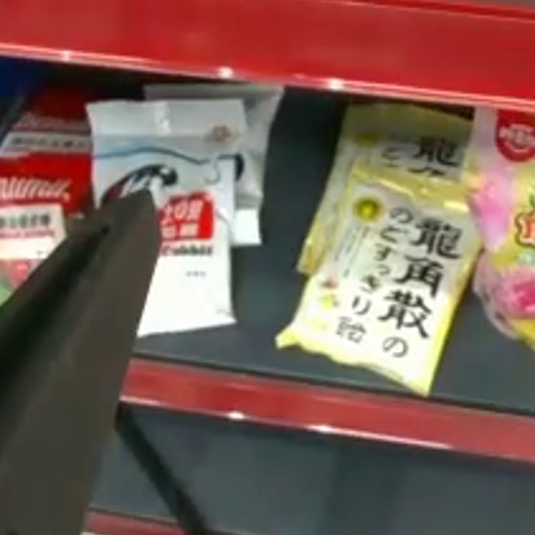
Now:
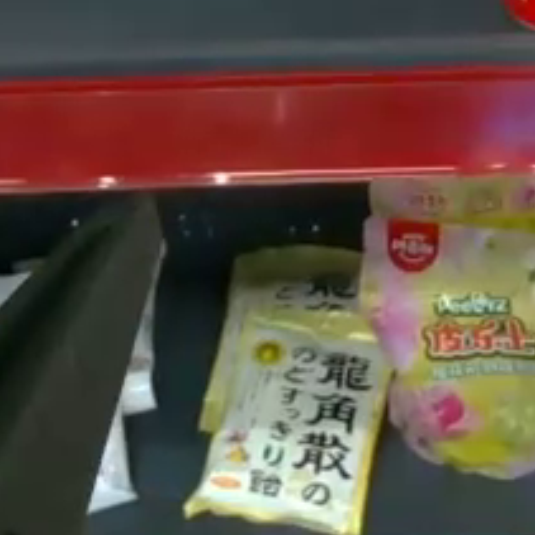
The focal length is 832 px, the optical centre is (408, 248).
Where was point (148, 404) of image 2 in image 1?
[253, 240]
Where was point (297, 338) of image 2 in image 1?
[397, 199]
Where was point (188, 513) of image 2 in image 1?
[279, 344]
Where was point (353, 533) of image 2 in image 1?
[423, 386]
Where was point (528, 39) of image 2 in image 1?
out of view
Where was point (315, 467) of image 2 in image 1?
[397, 323]
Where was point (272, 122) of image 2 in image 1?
[395, 41]
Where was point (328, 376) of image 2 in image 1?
[421, 239]
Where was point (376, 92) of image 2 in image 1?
[504, 26]
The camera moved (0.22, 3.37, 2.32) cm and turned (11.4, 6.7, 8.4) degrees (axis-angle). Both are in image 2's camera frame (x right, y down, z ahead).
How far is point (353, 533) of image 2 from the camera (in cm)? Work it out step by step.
Same point in image 1: (423, 386)
Lens distortion: small
With the camera's turn undone = (423, 386) rotated by (-11.4, -6.7, -8.4) degrees = (357, 568)
Disparity in y = 568 − 533 = 35 px
Pixels from centre = 568 − 248 = 320 px
Depth = (focal length × move down − pixels from centre × move ahead) / disparity = (832 × 3.37 − 320 × 2.32) / 35 = (2803.84 − 742.4) / 35 = 2061.44 / 35 = 58.9 cm
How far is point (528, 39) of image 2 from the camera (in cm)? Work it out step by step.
Same point in image 1: out of view, so can't triangulate
Depth by eye ≈ 29.6 cm
